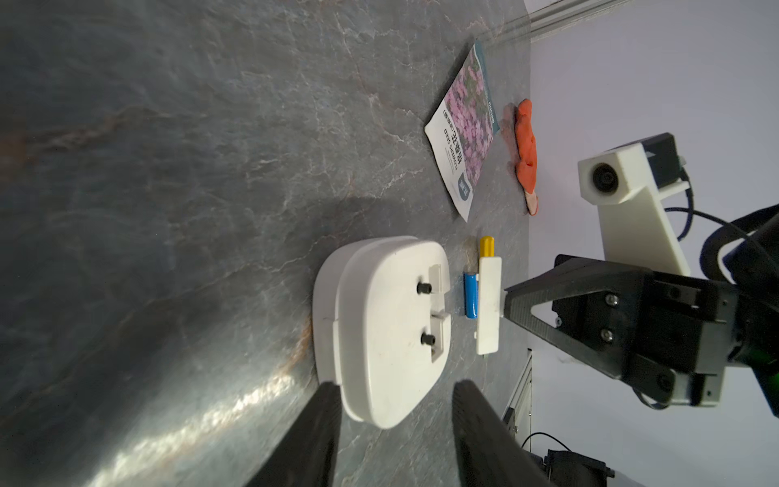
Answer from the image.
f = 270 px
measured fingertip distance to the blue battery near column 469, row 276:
227 millimetres.
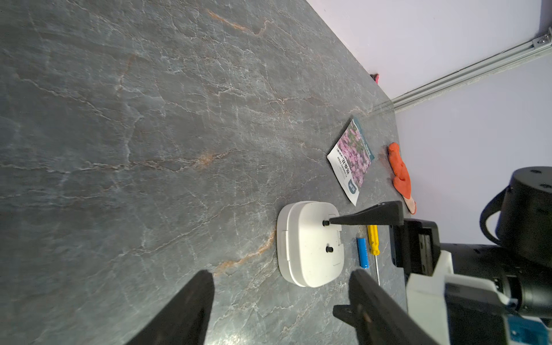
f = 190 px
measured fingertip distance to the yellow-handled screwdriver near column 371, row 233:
354 millimetres.
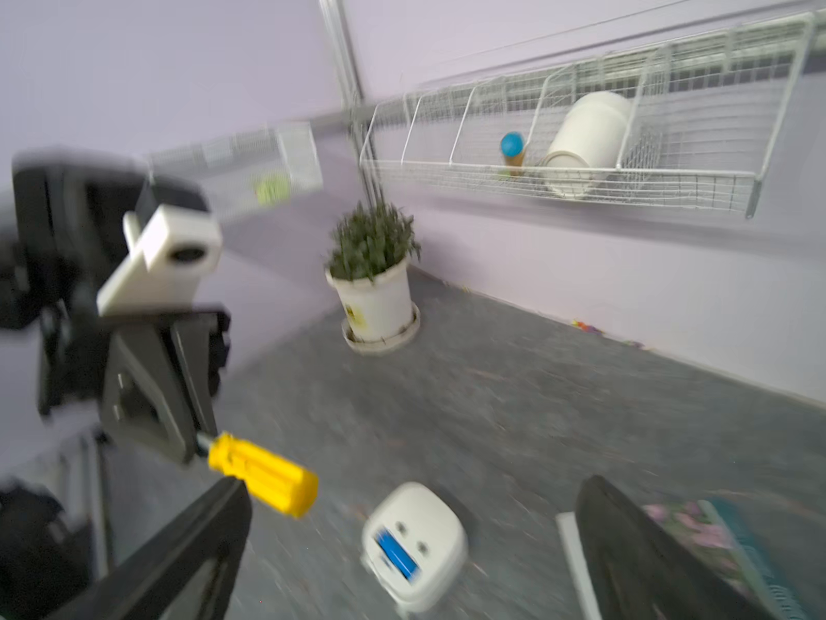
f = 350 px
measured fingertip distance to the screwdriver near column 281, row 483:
72 millimetres.
